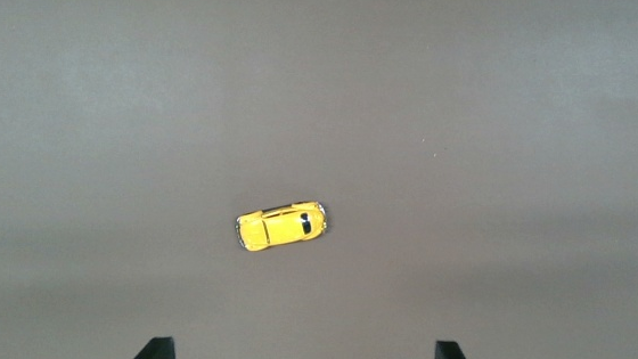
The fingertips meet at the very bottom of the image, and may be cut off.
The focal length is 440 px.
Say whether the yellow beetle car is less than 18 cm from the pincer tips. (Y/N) N
